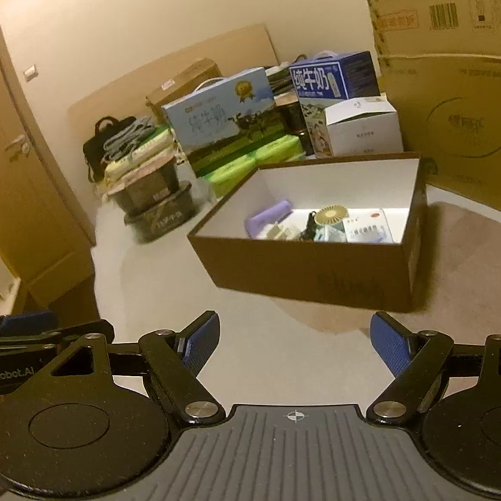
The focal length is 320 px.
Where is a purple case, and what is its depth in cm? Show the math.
Location: (278, 211)
Endpoints: (246, 231), (289, 202)
Apparent span = √((289 − 246)² + (231 − 202)²) = 52 px
Physical span ≈ 11.1 cm
Depth = focal length × physical span / apparent span = 320 × 11.1 / 52 = 68.3 cm
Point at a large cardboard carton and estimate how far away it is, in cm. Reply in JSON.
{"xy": [356, 275], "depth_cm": 39.2}
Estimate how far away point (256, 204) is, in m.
0.66
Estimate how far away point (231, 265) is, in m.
0.49
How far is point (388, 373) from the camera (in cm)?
34.2
